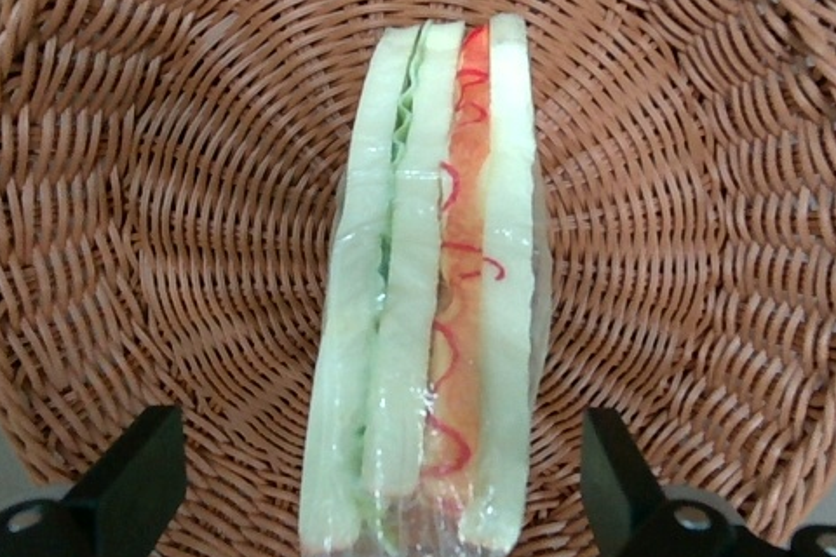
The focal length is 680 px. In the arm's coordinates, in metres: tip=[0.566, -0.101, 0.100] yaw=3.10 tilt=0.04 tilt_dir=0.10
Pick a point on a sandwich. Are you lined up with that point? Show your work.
Sandwich: at (431, 296)
Where the gripper would land: (388, 416)
Offset right in the image ≈ 0.011 m
Offset up in the image ≈ 0.029 m
Image right, in the arm's axes = (cos(yaw), sin(yaw)) = (cos(3.10), sin(3.10)) = (-0.999, 0.042)
Image up, in the arm's axes = (-sin(yaw), cos(yaw)) = (-0.042, -0.999)
Move = offset right × image right + offset up × image up = 0.011 × (-0.999, 0.042) + 0.029 × (-0.042, -0.999) = (-0.012, -0.029) m
Target = tip + move = (0.566, -0.101) + (-0.012, -0.029) = (0.554, -0.130) m
Length of the move = √((-0.012)² + (-0.029)²) = 0.031 m
Lined up (within 0.02 m)? 0.031 ≥ 0.02, so no
